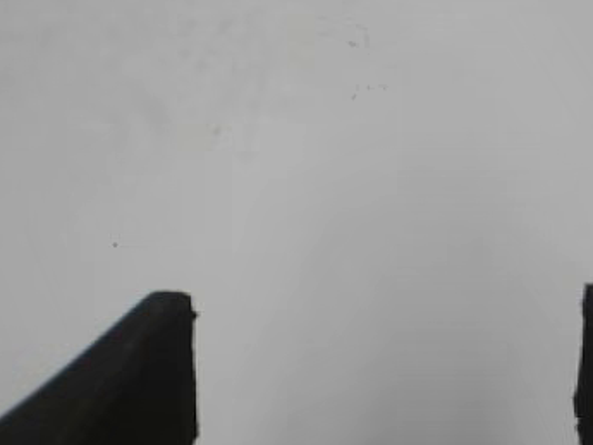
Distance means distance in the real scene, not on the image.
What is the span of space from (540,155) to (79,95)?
0.24m

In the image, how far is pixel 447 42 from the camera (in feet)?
1.58

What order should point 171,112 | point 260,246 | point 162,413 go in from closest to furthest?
point 162,413 < point 260,246 < point 171,112

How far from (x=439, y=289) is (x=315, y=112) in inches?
4.70

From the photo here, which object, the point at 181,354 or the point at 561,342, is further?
the point at 561,342

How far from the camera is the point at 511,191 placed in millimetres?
425

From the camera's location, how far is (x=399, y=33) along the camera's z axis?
1.580 ft

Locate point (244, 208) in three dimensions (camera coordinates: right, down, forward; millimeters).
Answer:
(-25, -7, 412)

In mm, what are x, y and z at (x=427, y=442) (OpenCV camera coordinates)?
(55, 92, 355)

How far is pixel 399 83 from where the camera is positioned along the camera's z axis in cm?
46.1

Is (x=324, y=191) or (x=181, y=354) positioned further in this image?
(x=324, y=191)

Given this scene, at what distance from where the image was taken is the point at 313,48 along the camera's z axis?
18.55 inches

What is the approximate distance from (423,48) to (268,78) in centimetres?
9.2

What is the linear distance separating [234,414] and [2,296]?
11.3cm

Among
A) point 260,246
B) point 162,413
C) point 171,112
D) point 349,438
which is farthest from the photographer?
point 171,112

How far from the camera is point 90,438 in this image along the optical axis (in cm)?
8.7

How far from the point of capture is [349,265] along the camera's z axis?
398mm

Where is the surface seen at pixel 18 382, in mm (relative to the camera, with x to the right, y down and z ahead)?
(-111, 64, 363)

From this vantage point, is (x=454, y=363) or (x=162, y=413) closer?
(x=162, y=413)

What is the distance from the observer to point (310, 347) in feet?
1.23

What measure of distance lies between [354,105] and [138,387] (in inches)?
14.37

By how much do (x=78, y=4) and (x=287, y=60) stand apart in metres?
0.12

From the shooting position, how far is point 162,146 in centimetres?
43.0
